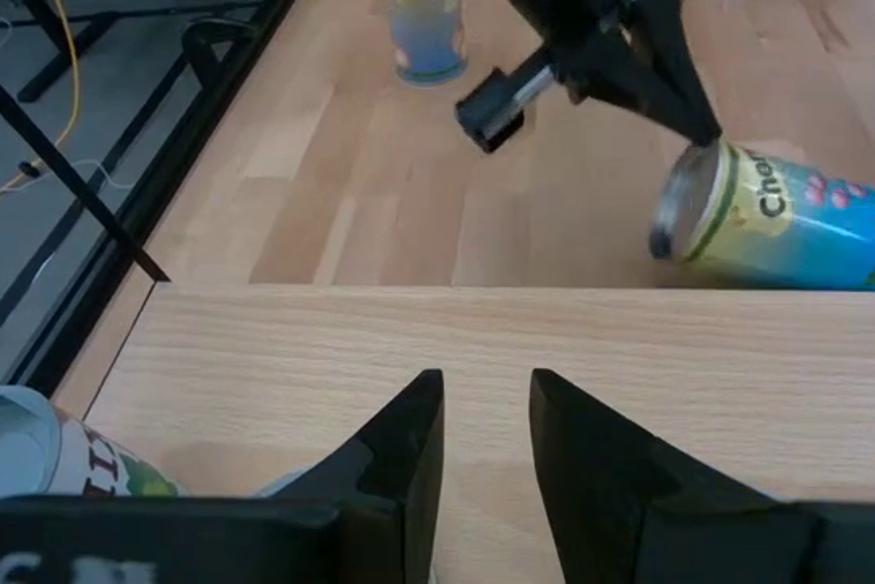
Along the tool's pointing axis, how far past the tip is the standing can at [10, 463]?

About 40mm.

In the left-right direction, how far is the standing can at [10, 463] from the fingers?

Left 145mm.

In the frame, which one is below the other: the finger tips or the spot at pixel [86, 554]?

The spot at pixel [86, 554].

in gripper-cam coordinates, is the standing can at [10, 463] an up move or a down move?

Down.

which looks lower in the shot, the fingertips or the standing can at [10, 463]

The standing can at [10, 463].

